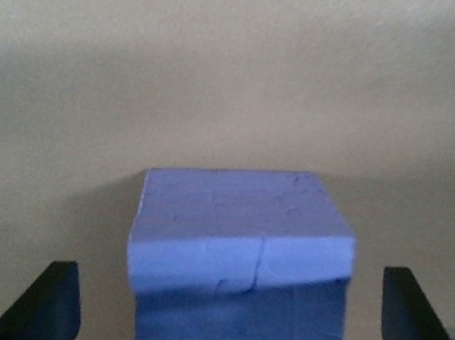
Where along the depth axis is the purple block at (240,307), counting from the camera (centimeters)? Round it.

14

